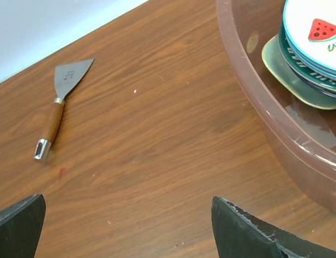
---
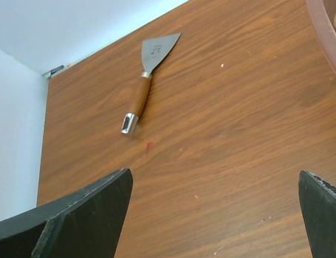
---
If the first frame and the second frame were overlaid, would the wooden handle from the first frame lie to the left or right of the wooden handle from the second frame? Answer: left
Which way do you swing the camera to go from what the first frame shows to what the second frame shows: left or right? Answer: left
